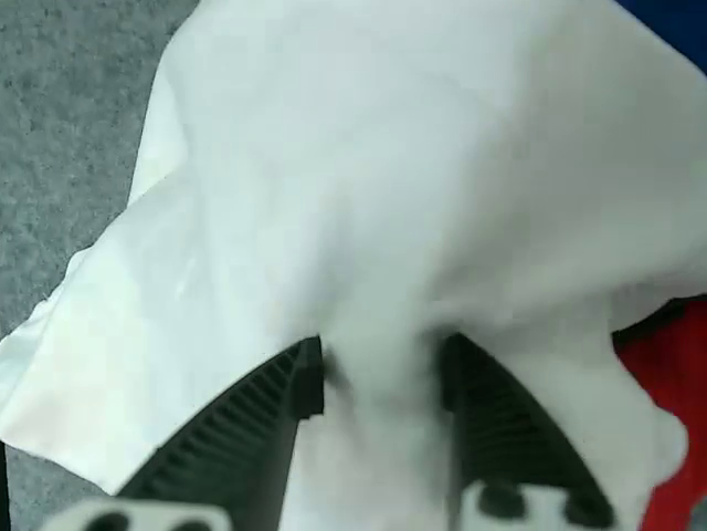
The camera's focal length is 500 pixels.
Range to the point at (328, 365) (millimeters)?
approximately 137mm
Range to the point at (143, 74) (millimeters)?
approximately 246mm
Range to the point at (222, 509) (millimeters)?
approximately 79mm
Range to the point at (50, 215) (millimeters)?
approximately 273mm
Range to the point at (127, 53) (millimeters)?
approximately 248mm
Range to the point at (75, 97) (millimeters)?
approximately 261mm
